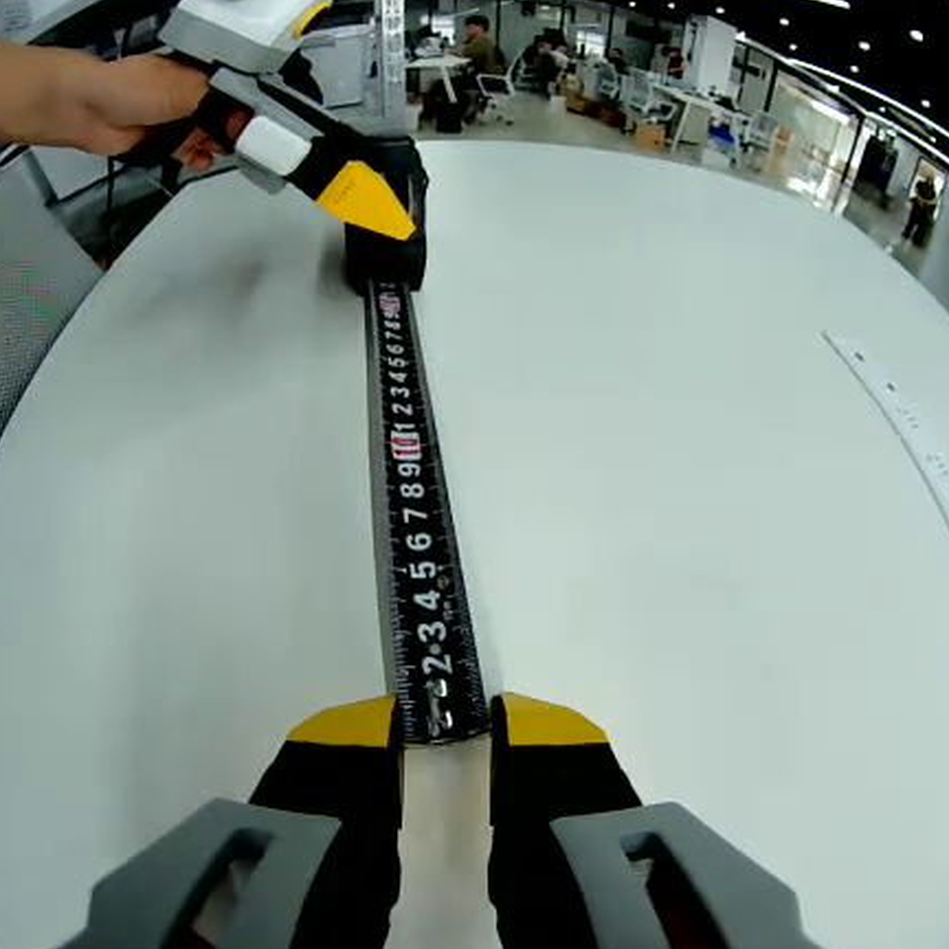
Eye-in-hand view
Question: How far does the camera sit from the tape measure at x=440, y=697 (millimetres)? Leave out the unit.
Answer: 111

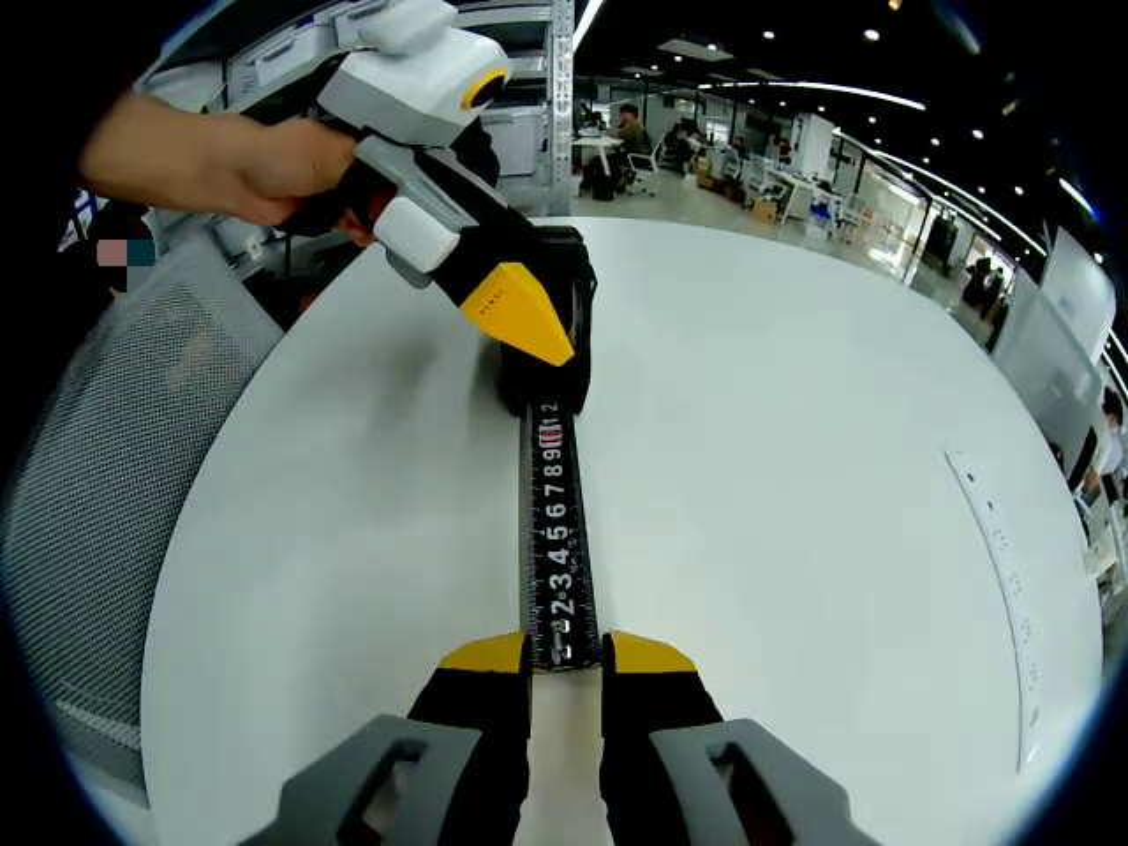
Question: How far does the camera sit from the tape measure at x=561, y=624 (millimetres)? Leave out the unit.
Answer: 113

